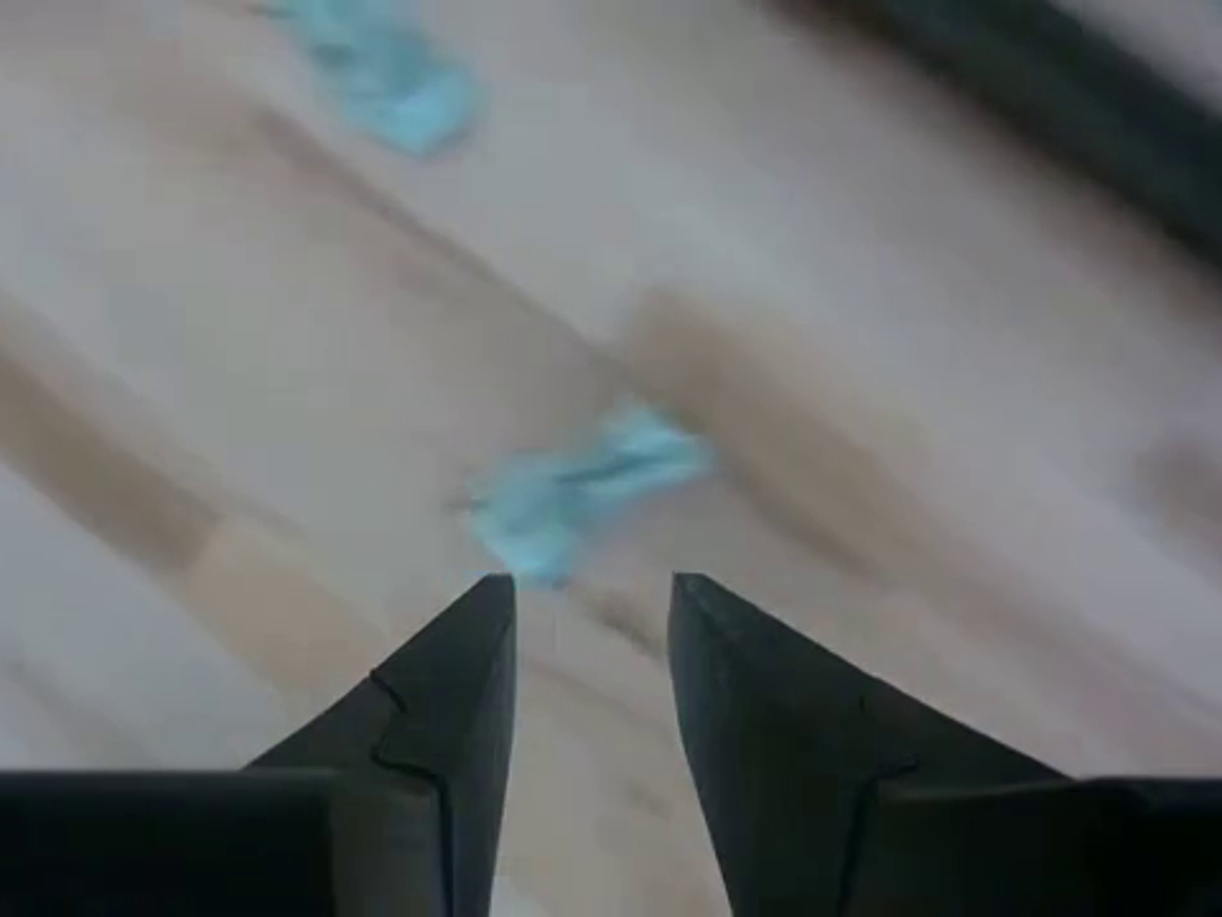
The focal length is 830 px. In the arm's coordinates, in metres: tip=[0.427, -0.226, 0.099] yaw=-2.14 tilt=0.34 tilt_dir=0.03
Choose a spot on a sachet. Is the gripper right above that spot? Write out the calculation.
Sachet: pixel (576, 492)
Going straight down, the gripper lands at: (637, 505)
Offset right in the picture ≈ -0.015 m
Offset up in the picture ≈ 0.003 m
Picture right, in the arm's axes = (cos(yaw), sin(yaw)) = (cos(-2.14), sin(-2.14)) = (-0.539, -0.842)
Picture up, in the arm's axes = (-sin(yaw), cos(yaw)) = (0.842, -0.539)
Move = offset right · picture right + offset up · picture up = -0.015 · (-0.539, -0.842) + 0.003 · (0.842, -0.539) = (0.011, 0.011) m
Target = tip + move = (0.427, -0.226) + (0.011, 0.011) = (0.438, -0.215) m
Length of the move = √(0.011² + 0.011²) = 0.016 m
Lined up (within 0.02 m)? 0.016 < 0.02, so yes
